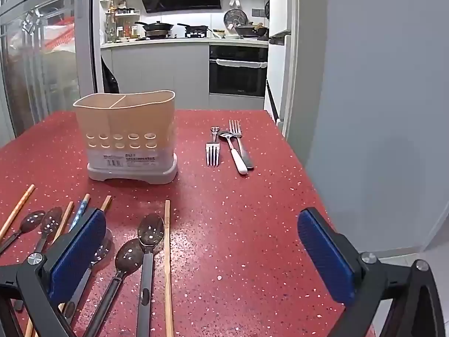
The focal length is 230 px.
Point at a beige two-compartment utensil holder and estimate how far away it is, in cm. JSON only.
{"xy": [127, 133], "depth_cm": 32.1}
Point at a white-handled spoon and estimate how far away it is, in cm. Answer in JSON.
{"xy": [234, 152], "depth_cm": 43.5}
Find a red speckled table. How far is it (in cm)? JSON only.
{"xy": [243, 225], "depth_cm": 27.8}
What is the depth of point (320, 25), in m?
0.433
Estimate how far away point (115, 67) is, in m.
2.232
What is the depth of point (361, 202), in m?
0.591
